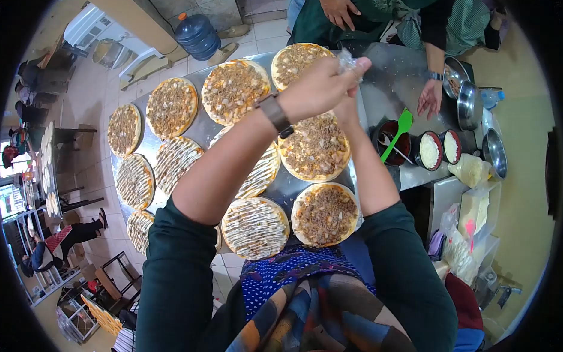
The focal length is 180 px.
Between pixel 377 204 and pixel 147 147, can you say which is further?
pixel 147 147

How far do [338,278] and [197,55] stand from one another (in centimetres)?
160.3

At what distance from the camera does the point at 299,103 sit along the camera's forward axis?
181 mm

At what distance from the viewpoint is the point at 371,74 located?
20.88 inches

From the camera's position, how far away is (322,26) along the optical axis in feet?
1.534

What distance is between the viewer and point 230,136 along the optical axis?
0.630 feet

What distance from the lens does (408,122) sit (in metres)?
0.465

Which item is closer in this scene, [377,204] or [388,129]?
[377,204]

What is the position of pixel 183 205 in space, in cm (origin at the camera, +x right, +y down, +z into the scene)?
(-11.8, 3.6, 19.7)

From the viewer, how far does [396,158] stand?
521 millimetres

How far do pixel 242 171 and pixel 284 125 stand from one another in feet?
0.230

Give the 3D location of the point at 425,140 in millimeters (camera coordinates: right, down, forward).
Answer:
(514, -124, 495)

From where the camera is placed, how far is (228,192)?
0.696 feet

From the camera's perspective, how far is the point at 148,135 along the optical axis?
1.636 ft

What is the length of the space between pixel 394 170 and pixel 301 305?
1.777ft

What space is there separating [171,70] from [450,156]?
1951 millimetres

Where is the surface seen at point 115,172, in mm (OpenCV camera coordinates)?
(-649, -11, 500)

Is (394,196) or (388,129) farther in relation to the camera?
(388,129)

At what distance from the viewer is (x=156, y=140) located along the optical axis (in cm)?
50.0

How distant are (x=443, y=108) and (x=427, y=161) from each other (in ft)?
1.100

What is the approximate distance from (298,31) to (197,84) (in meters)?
0.431
